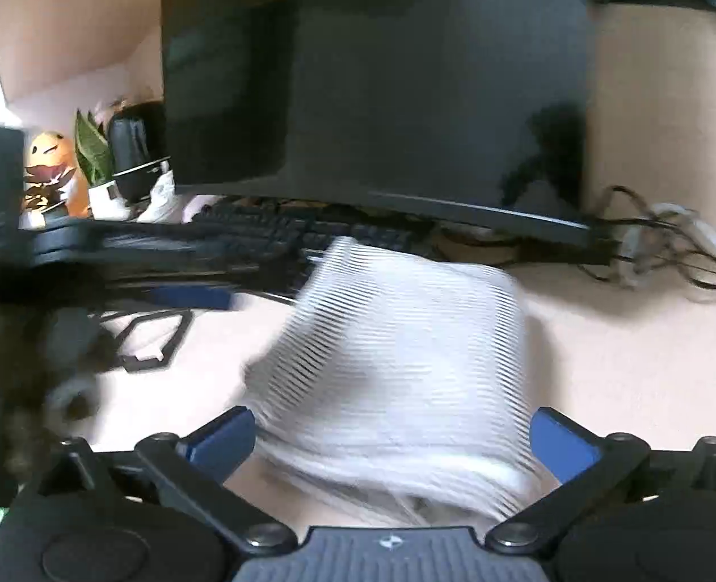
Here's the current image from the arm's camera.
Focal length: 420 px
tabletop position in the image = (642, 369)
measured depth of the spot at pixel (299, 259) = 44.0 cm.
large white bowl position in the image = Not in this picture.
